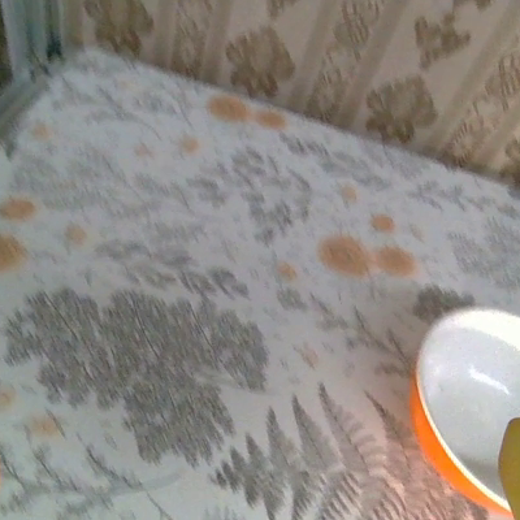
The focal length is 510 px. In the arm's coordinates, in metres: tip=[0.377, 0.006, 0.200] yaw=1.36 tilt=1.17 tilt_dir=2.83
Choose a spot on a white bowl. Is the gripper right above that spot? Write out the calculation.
White bowl: pixel (512, 406)
Spot straight below the gripper: below the image
Offset right in the image ≈ 0.205 m
Offset up in the image ≈ 0.098 m
Image right, in the arm's axes = (cos(yaw), sin(yaw)) = (cos(1.36), sin(1.36)) = (0.209, 0.978)
Image up, in the arm's axes = (-sin(yaw), cos(yaw)) = (-0.978, 0.209)
Move = offset right × image right + offset up × image up = 0.205 × (0.209, 0.978) + 0.098 × (-0.978, 0.209) = (-0.053, 0.221) m
Target = tip + move = (0.377, 0.006) + (-0.053, 0.221) = (0.324, 0.227) m
Length of the move = √((-0.053)² + 0.221²) = 0.227 m
Lined up (within 0.02 m)? 0.227 ≥ 0.02, so no
